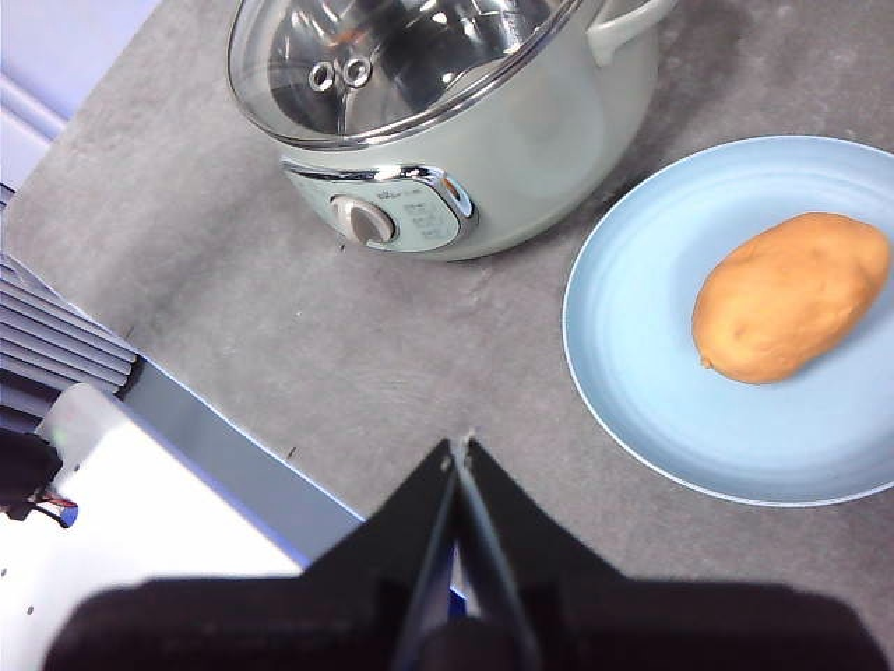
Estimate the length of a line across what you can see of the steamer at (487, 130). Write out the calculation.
Physical size ~ 21.6 cm
Endpoints: (261, 130), (637, 130)
Size in the image = 637 - 261 = 376 px
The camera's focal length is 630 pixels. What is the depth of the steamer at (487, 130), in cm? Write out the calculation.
Distance = focal length * physical size / size in the image = 630 * 21.6 / 376 = 36.2 cm
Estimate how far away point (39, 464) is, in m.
0.49
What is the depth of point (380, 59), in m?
0.46
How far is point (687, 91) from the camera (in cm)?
41.1
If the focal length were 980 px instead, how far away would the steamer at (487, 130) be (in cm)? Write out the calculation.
Distance = focal length * physical size / size in the image = 980 * 21.6 / 376 = 56.3 cm
